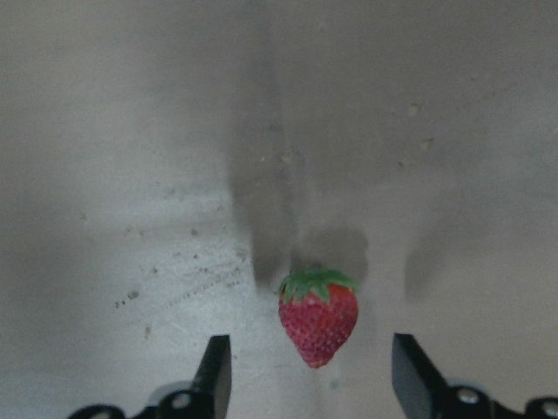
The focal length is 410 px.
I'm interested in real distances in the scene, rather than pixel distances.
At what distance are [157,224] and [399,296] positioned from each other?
0.11m

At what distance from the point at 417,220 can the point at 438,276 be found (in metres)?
0.03

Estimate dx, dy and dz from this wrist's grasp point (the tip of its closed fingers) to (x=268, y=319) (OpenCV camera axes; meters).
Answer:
(-0.017, -0.009, 0.020)

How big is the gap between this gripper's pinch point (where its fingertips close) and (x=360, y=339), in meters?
0.03

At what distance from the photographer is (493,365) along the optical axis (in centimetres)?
18.1

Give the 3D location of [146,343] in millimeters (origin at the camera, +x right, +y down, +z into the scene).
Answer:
(-62, 62, 187)

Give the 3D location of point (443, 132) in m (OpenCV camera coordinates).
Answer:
(0.062, -0.029, 0.154)

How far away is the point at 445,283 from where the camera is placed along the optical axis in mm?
171

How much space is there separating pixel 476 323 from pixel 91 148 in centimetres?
17.7

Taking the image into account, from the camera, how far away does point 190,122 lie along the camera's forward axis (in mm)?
158

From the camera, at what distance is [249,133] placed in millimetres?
158

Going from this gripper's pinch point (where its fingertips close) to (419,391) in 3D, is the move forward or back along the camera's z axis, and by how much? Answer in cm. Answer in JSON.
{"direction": "back", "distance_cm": 3.7}

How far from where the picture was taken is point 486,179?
15.8cm

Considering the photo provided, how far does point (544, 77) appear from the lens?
14.7 centimetres

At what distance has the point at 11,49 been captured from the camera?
153 millimetres

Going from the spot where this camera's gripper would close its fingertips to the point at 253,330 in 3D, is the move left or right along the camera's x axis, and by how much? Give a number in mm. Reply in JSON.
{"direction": "left", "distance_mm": 24}

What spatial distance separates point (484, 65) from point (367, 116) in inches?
1.77

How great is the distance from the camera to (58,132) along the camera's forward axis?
0.16 metres

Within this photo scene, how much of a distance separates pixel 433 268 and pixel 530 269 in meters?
0.04

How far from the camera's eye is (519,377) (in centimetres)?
18.2

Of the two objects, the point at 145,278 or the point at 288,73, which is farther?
the point at 145,278

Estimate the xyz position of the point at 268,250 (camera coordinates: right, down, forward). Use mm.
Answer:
(-5, 17, 171)

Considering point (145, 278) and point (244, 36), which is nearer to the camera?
point (244, 36)

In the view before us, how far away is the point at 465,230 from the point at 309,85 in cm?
8.5
